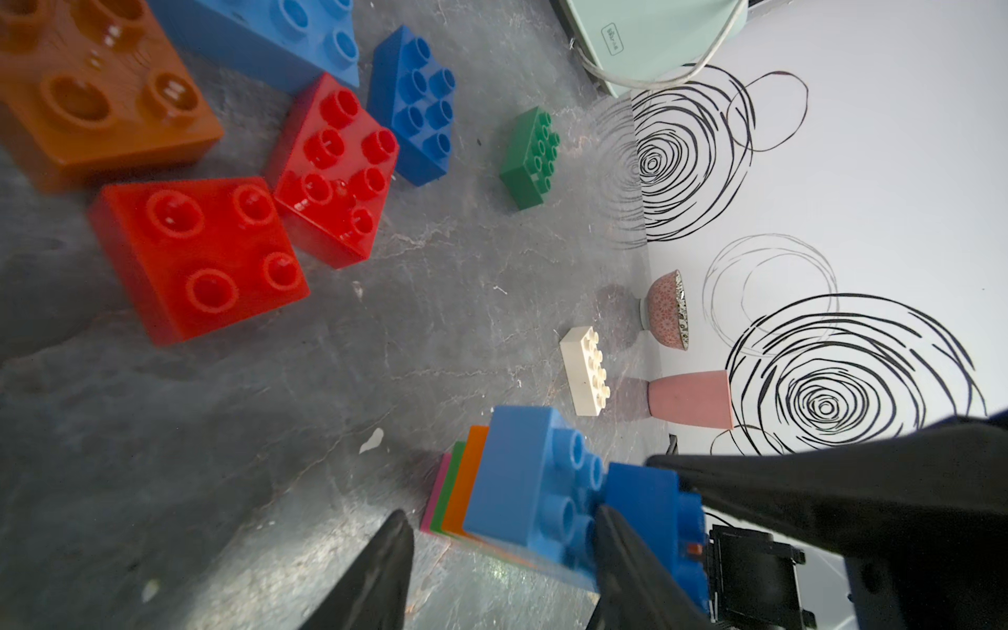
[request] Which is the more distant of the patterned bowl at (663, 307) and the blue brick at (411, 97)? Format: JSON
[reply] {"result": "patterned bowl"}
